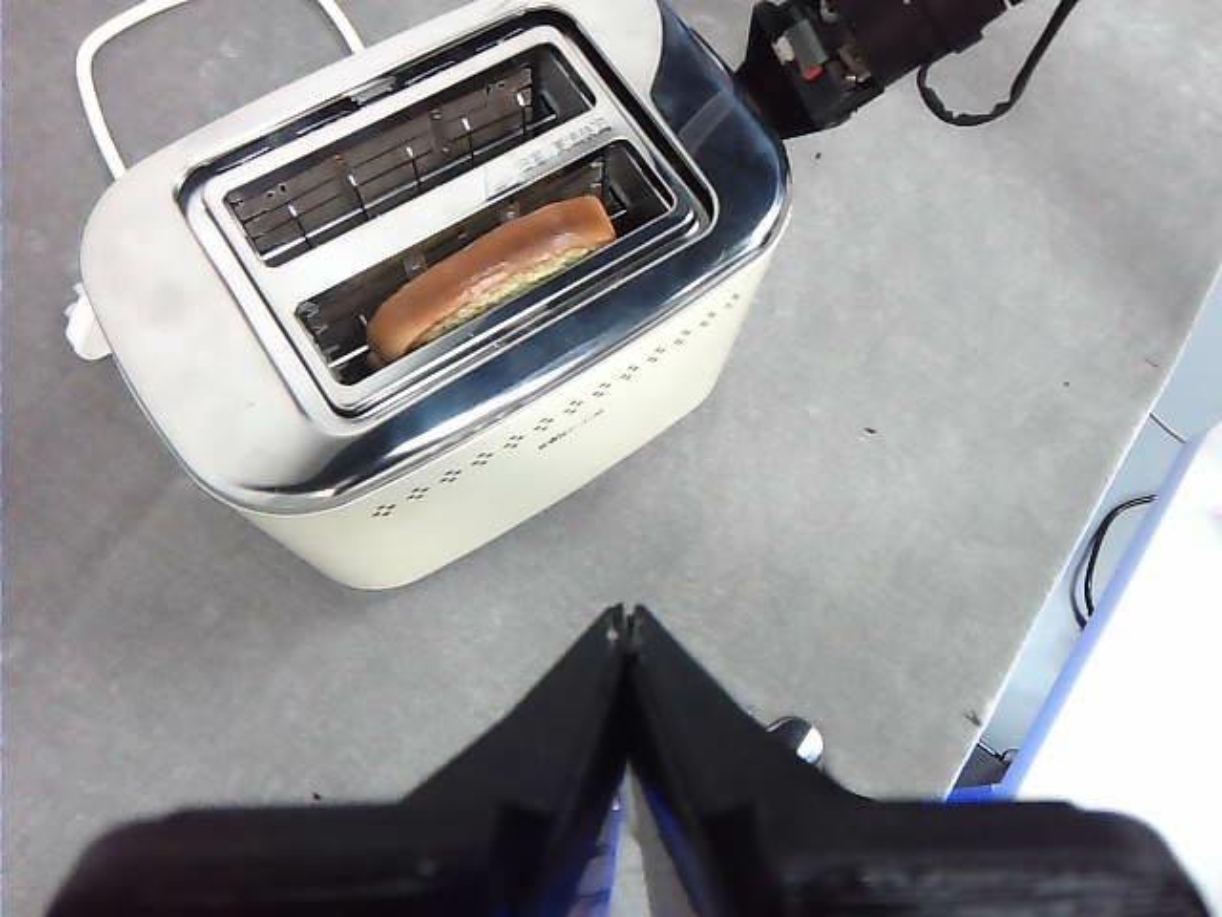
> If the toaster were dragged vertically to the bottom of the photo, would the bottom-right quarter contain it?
no
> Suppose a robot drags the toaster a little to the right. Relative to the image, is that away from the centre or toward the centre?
toward the centre
